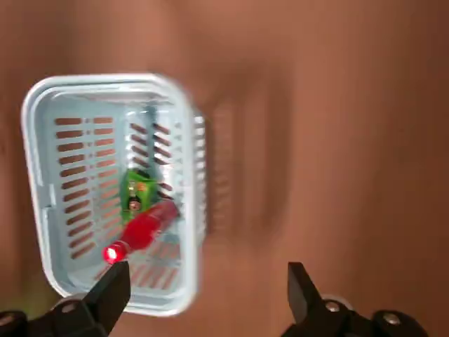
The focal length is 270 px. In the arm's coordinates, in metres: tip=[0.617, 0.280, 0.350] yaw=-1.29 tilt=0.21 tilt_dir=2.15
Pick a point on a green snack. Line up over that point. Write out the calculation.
Green snack: pixel (139, 189)
Going straight down, the gripper lands at: (259, 166)
Error right in the picture ≈ -0.221 m
Error up in the picture ≈ -0.042 m
Picture right, in the arm's axes = (cos(yaw), sin(yaw)) = (cos(-1.29), sin(-1.29)) = (0.277, -0.961)
Picture up, in the arm's axes = (-sin(yaw), cos(yaw)) = (0.961, 0.277)
Move = error right × picture right + error up × picture up = -0.221 × (0.277, -0.961) + (-0.042) × (0.961, 0.277) = (-0.102, 0.201) m
New position = tip + move = (0.617, 0.280) + (-0.102, 0.201) = (0.515, 0.481) m
Distance to move = √((-0.102)² + 0.201²) = 0.225 m
Lined up to begin with (within 0.02 m)? 0.225 ≥ 0.02, so no
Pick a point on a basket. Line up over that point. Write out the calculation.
Basket: pixel (92, 128)
Going straight down, the gripper lands at: (259, 166)
Error right in the picture ≈ -0.270 m
Error up in the picture ≈ 0.073 m
Picture right, in the arm's axes = (cos(yaw), sin(yaw)) = (cos(-1.29), sin(-1.29)) = (0.277, -0.961)
Picture up, in the arm's axes = (-sin(yaw), cos(yaw)) = (0.961, 0.277)
Move = error right × picture right + error up × picture up = -0.270 × (0.277, -0.961) + 0.073 × (0.961, 0.277) = (-0.005, 0.280) m
New position = tip + move = (0.617, 0.280) + (-0.005, 0.280) = (0.612, 0.560) m
Distance to move = √((-0.005)² + 0.280²) = 0.280 m
Lined up to begin with (within 0.02 m)? 0.280 ≥ 0.02, so no
